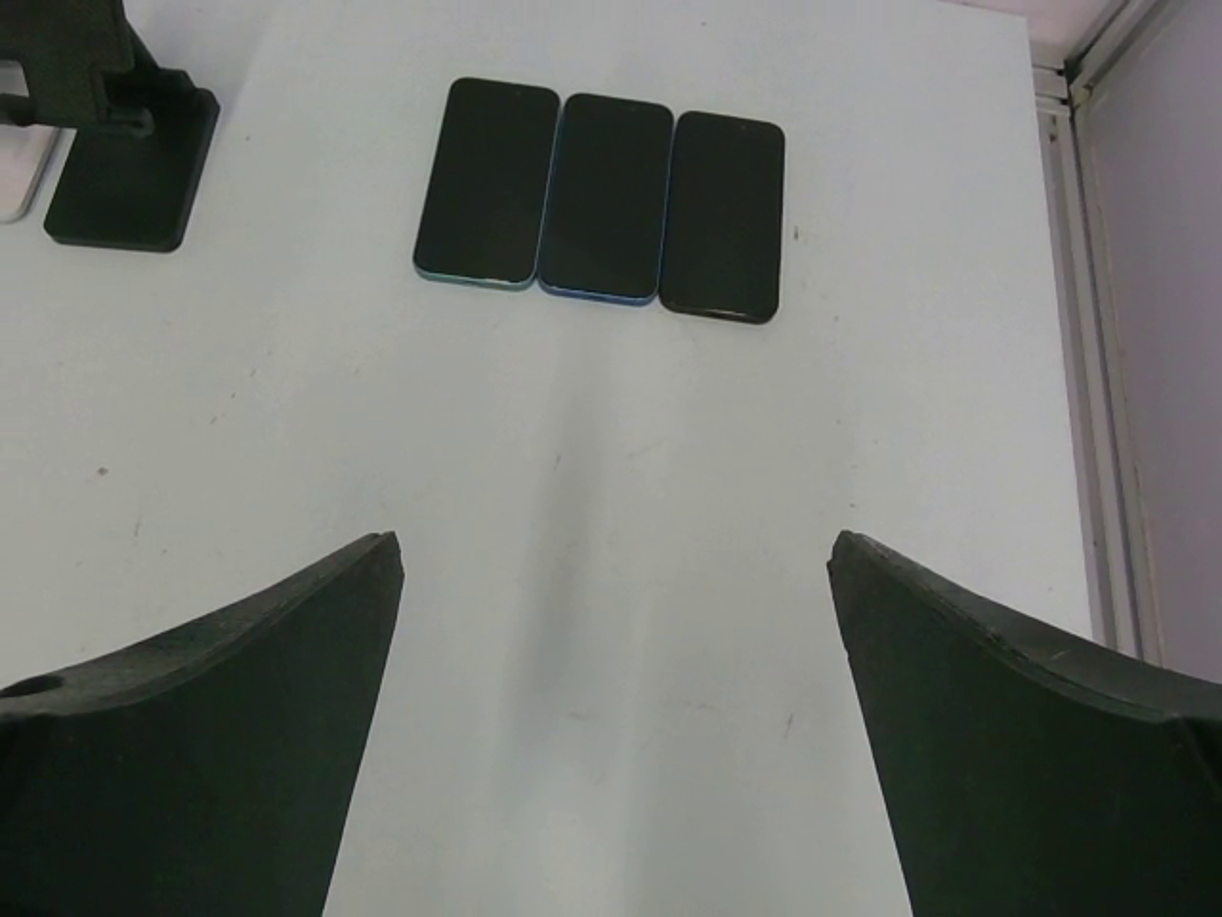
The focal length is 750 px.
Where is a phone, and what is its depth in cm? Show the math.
Position in the image: (485, 199)
Opposite edges: (431, 175), (544, 191)
Span in the image = √((544 − 431)² + (191 − 175)²) = 114 px
Physical span ≈ 6.7 cm
Depth = focal length × physical span ÷ span in the image = 750 × 6.7 ÷ 114 = 44.1 cm
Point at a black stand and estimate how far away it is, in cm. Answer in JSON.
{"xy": [142, 119], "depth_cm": 37.2}
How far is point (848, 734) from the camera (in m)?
0.365
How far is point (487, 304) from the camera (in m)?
0.423
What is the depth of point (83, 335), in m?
0.394
